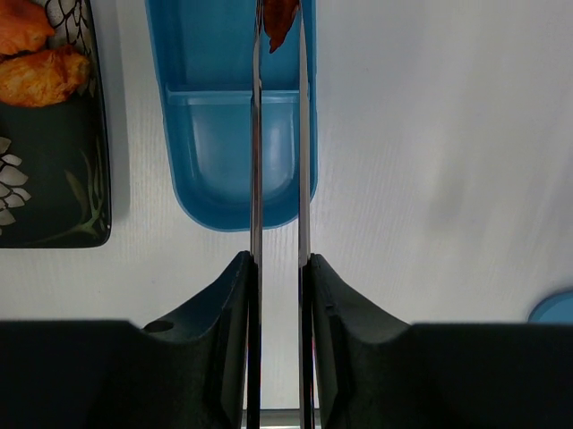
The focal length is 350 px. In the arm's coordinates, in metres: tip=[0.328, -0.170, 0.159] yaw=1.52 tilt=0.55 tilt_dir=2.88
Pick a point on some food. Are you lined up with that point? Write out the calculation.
Food: at (38, 79)
Where the gripper would land: (262, 184)
Offset right in the picture: about -0.142 m
Offset up in the picture: about 0.077 m
Picture right, in the arm's axes = (cos(yaw), sin(yaw)) = (cos(1.52), sin(1.52)) = (0.051, 0.999)
Picture up, in the arm's axes = (-sin(yaw), cos(yaw)) = (-0.999, 0.051)
Move = offset right * picture right + offset up * picture up = -0.142 * (0.051, 0.999) + 0.077 * (-0.999, 0.051) = (-0.084, -0.138) m
Target = tip + move = (0.328, -0.170) + (-0.084, -0.138) = (0.244, -0.308) m
Distance to move = sqrt((-0.084)^2 + (-0.138)^2) = 0.162 m
Lined up (within 0.02 m)? 0.162 >= 0.02, so no
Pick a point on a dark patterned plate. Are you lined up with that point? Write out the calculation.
Dark patterned plate: at (55, 160)
Where the gripper would land: (262, 184)
Offset right in the picture: about -0.154 m
Offset up in the picture: about 0.021 m
Picture right, in the arm's axes = (cos(yaw), sin(yaw)) = (cos(1.52), sin(1.52)) = (0.051, 0.999)
Picture up, in the arm's axes = (-sin(yaw), cos(yaw)) = (-0.999, 0.051)
Move = offset right * picture right + offset up * picture up = -0.154 * (0.051, 0.999) + 0.021 * (-0.999, 0.051) = (-0.029, -0.153) m
Target = tip + move = (0.328, -0.170) + (-0.029, -0.153) = (0.299, -0.323) m
Distance to move = sqrt((-0.029)^2 + (-0.153)^2) = 0.156 m
Lined up (within 0.02 m)? 0.156 >= 0.02, so no
